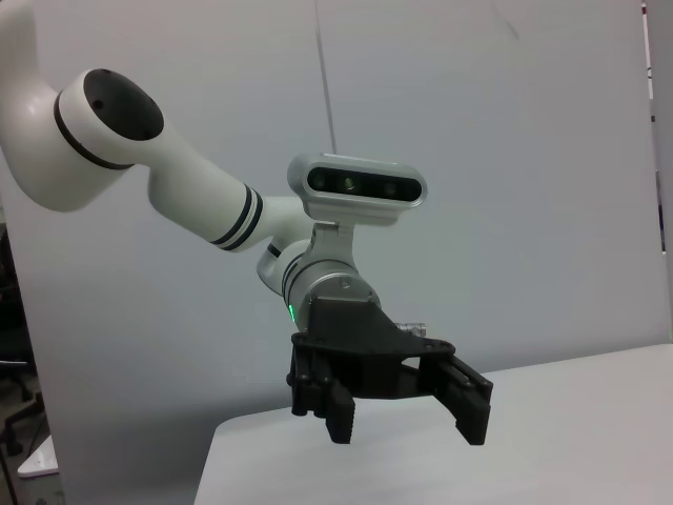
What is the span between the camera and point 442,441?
2.416 ft

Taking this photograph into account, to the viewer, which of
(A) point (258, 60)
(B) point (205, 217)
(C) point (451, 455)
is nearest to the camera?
(B) point (205, 217)

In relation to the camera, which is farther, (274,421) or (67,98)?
(274,421)

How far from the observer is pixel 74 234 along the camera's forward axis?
0.828 metres

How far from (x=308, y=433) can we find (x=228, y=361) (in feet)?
0.519

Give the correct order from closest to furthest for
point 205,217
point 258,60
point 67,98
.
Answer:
point 67,98
point 205,217
point 258,60

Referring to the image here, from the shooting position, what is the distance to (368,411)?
0.840 metres

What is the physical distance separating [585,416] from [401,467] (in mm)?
232

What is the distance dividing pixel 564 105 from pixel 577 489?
50.4 centimetres

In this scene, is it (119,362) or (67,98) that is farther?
(119,362)

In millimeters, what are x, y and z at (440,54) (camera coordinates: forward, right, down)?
(839, 126, -262)

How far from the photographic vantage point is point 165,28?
0.796 m

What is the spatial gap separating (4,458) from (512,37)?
2207 millimetres

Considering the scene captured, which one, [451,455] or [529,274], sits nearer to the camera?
[451,455]

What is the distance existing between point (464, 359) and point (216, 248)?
15.14 inches

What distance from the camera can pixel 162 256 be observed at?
33.24 inches

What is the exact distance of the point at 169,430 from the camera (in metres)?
0.886

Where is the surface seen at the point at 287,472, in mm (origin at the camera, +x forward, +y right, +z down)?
(717, -63, 245)

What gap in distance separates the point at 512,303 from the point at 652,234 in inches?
8.72

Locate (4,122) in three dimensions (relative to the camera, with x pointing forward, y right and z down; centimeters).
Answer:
(43.1, -22.7, -8.8)

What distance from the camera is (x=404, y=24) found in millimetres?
826

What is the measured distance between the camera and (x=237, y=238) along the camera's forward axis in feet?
1.729

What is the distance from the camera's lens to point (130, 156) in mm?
450
